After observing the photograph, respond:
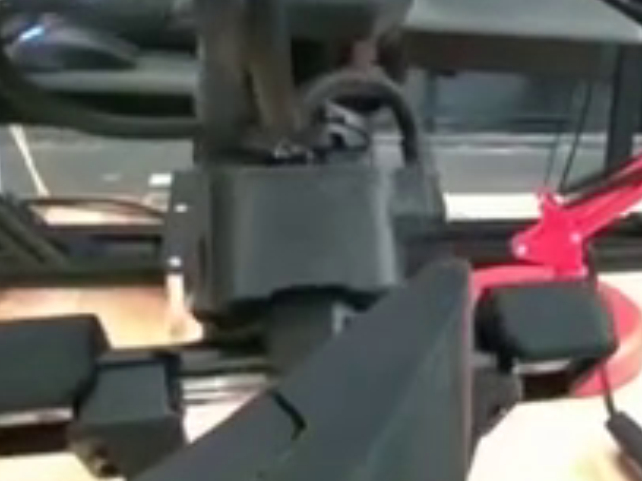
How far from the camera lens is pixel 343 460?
0.067 meters

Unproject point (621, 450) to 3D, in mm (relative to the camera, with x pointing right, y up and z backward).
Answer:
(172, -121, -580)

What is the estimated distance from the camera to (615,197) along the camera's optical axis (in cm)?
66.7

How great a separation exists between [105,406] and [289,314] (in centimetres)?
5.2

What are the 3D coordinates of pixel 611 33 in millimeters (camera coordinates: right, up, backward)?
(315, 224, -1067)

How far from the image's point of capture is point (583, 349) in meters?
0.325

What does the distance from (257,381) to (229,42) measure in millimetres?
94

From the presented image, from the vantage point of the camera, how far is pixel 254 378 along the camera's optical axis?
0.299 meters

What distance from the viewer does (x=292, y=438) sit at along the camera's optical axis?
70 mm

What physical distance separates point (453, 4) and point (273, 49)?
0.922 m

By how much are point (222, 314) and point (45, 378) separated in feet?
0.156

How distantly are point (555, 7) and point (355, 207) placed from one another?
95.9cm

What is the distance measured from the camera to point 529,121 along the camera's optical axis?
12.028 feet

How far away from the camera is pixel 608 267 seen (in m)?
0.806

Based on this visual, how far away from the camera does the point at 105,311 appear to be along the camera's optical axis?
0.733 meters

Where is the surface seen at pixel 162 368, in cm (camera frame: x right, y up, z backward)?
(-4.1, -3.4, -30.0)

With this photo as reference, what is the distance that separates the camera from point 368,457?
0.067 m

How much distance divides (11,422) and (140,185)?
2.096 feet
